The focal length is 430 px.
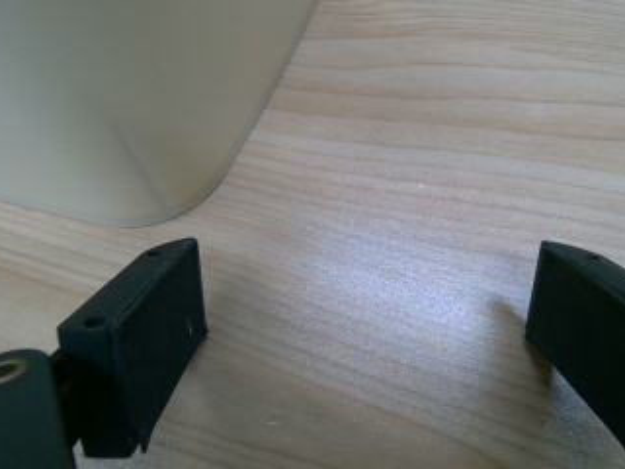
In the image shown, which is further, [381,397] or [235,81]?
[235,81]

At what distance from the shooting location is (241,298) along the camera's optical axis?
107mm

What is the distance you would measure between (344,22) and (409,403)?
13.4 centimetres

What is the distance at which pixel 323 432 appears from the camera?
3.60 inches

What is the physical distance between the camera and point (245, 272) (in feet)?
0.362

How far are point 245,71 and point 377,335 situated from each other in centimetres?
8.3

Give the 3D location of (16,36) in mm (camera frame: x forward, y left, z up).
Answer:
(70, 47, 32)

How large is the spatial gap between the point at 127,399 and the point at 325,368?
47mm

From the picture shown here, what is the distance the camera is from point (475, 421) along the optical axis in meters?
0.091

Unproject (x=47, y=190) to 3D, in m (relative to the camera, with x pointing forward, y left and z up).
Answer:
(0.108, 0.066, 0.011)

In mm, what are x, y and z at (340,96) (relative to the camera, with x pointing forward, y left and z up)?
(139, -9, 45)

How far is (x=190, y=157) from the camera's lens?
0.109 m

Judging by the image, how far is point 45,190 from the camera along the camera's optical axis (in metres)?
0.109

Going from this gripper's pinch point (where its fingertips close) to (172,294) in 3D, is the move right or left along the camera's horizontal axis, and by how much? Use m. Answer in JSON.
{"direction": "left", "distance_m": 0.038}

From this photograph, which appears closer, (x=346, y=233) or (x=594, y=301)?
(x=594, y=301)

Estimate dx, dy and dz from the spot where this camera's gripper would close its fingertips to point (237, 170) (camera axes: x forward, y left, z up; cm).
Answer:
(1.4, 3.5, 2.5)

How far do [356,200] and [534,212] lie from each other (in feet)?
0.164

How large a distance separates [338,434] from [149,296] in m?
0.051

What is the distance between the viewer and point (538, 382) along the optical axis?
9.5 centimetres

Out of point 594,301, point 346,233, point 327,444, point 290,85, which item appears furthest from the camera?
point 290,85

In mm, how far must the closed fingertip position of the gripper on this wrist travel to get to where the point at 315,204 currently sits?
21

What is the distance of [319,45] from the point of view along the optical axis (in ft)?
0.498

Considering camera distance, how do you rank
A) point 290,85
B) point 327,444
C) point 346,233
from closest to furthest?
1. point 327,444
2. point 346,233
3. point 290,85

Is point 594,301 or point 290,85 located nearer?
point 594,301

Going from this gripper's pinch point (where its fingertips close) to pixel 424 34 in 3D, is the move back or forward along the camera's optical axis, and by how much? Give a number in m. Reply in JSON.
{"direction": "forward", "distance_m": 0.042}

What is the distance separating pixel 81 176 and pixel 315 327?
0.065 meters

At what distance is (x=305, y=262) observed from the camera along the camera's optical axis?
0.111 meters
